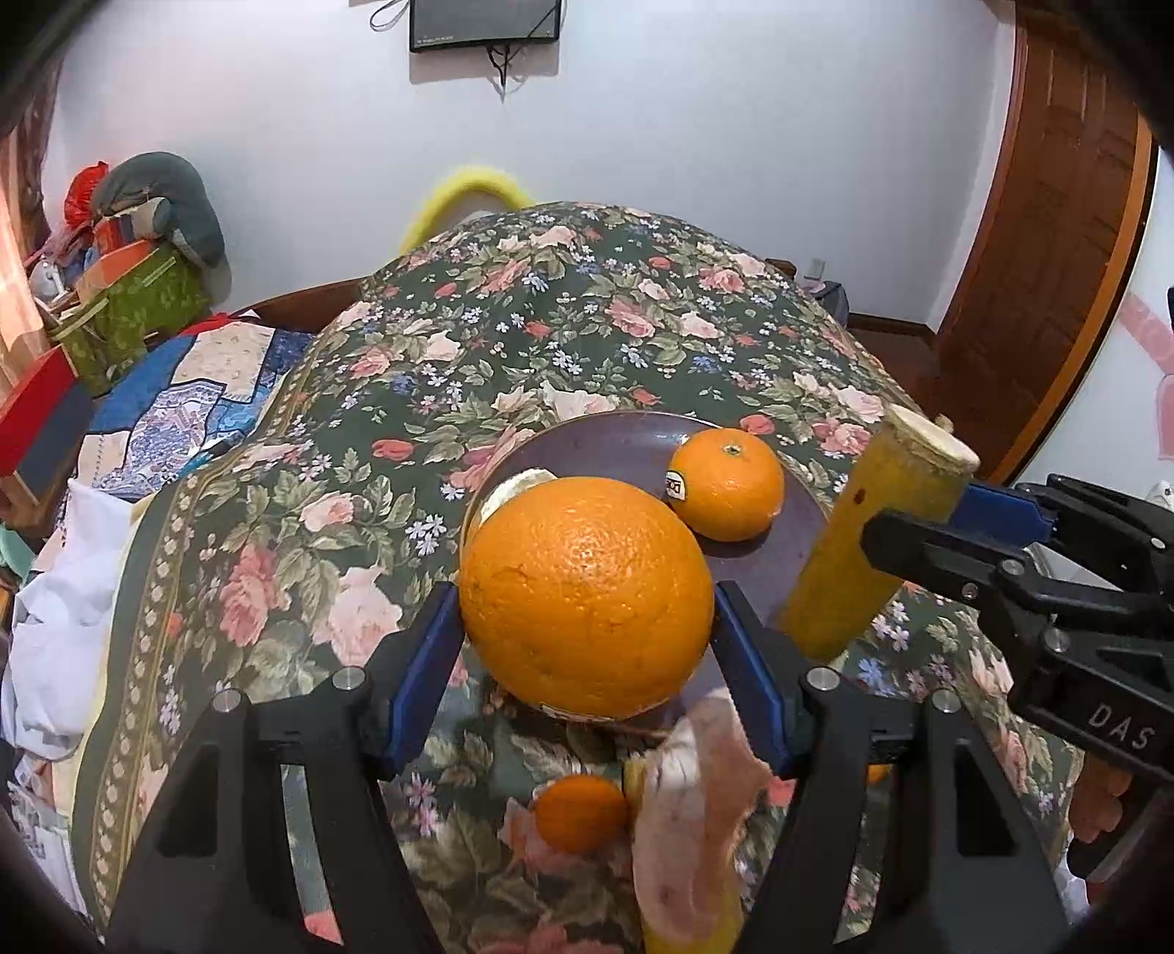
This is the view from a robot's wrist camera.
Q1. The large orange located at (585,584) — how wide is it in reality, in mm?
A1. About 61mm across.

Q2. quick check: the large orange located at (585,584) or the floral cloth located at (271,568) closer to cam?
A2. Closer: the large orange

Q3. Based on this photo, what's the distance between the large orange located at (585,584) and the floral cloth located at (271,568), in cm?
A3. About 18.6cm.

